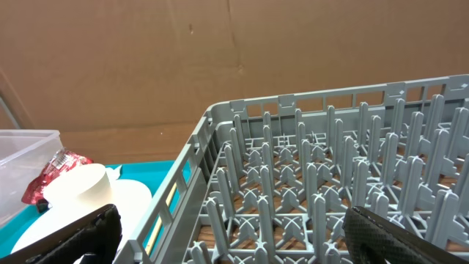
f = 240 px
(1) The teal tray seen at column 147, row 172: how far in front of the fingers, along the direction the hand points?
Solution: 12.7 inches
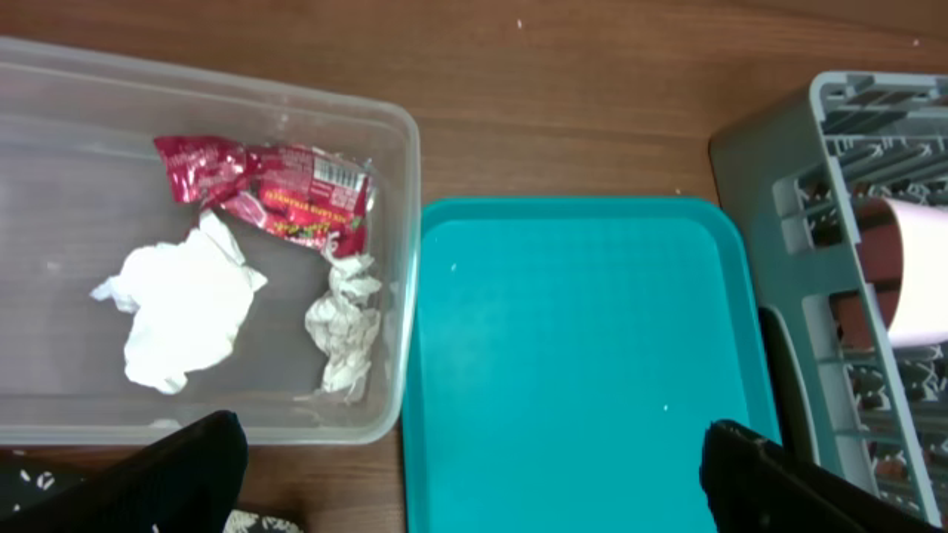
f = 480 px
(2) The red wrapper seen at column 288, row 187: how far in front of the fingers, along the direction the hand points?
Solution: 9.8 inches
